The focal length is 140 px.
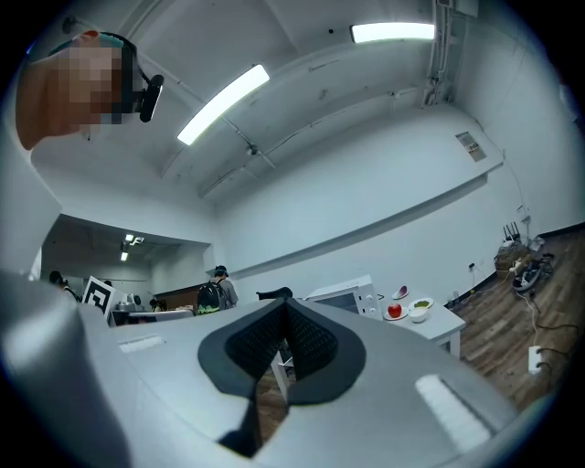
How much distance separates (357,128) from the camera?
5.995 feet

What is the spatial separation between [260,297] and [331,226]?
1229 mm

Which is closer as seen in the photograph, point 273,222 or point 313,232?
point 313,232

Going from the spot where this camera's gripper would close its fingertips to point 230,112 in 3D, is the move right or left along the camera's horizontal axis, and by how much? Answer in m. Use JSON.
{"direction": "left", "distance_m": 0.830}

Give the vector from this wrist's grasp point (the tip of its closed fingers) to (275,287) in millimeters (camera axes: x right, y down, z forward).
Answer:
(-251, 857, 2061)

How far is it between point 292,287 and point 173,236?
2.14 m

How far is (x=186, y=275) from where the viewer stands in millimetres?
3229

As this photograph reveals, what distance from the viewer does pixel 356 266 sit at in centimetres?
170.8

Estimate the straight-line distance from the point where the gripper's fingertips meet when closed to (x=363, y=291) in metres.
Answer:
0.74

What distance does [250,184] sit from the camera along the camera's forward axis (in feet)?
8.58

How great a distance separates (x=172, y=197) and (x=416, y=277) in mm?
3979

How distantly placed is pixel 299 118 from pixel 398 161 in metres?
1.60

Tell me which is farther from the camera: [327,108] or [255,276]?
[255,276]

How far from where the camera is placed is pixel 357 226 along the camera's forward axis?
1.65 metres

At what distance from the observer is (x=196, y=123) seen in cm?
109.2

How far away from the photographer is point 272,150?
196.3 cm

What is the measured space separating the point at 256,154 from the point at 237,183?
2.696 ft

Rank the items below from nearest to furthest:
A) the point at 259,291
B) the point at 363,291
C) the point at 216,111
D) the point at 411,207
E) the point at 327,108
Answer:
1. the point at 363,291
2. the point at 216,111
3. the point at 411,207
4. the point at 327,108
5. the point at 259,291

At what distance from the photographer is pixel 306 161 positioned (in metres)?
2.14

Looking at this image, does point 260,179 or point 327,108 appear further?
point 260,179

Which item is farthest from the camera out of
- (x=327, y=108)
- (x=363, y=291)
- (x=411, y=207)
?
(x=327, y=108)

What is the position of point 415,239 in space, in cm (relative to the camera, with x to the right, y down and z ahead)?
(159.3, 8.9, 142.1)

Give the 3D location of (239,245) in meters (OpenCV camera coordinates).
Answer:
(-0.980, 0.250, 2.489)

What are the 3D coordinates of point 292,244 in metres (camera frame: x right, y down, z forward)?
(0.024, 0.182, 2.010)

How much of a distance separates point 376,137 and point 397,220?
1.31 m

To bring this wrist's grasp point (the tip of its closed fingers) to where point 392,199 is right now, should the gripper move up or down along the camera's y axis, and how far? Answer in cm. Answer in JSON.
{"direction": "up", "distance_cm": 46.4}

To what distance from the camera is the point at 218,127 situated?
59.35 inches
